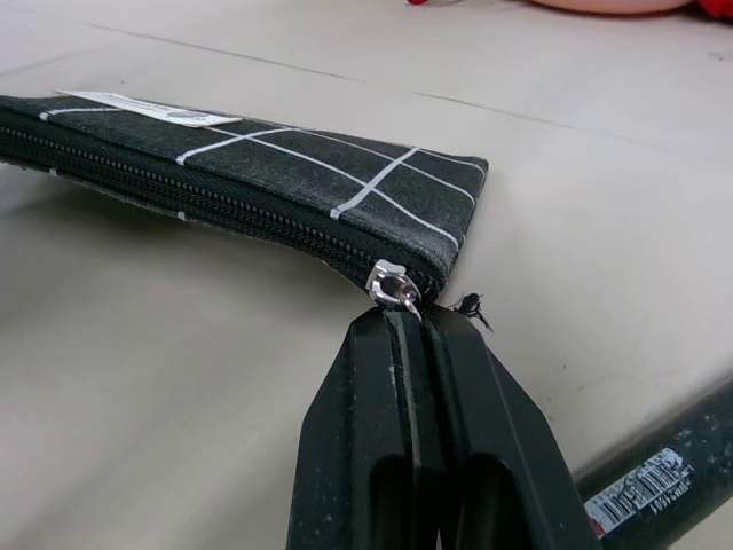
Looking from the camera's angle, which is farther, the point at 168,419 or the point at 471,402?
the point at 168,419

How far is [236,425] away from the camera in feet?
0.388

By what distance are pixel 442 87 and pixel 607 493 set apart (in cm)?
24.9

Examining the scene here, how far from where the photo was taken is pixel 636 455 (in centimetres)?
10.2

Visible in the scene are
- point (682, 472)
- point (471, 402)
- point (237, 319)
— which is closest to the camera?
point (471, 402)

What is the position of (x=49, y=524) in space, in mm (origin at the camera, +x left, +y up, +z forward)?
(72, -58, 104)

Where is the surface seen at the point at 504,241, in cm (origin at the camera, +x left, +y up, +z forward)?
(-5.3, 1.3, 16.8)

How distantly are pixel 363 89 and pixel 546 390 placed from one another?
221mm

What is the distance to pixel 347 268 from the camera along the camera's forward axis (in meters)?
0.101

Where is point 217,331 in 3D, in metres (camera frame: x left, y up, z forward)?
(0.044, -0.017, 0.136)

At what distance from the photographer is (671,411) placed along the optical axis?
4.70 inches

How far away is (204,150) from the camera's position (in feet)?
0.398

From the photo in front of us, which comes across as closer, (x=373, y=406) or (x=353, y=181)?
(x=373, y=406)

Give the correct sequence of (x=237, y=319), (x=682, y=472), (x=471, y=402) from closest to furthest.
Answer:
(x=471, y=402)
(x=682, y=472)
(x=237, y=319)

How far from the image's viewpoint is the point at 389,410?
0.061 m

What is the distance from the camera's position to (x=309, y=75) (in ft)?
0.982

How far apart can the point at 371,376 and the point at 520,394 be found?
0.022 meters

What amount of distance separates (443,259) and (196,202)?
0.064 meters

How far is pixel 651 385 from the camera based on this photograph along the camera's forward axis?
0.125 metres

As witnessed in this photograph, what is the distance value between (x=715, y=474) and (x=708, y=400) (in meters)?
0.024

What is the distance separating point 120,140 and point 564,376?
13.8 cm

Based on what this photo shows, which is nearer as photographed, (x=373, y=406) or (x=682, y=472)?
(x=373, y=406)

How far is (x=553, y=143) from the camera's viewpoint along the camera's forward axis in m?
0.225
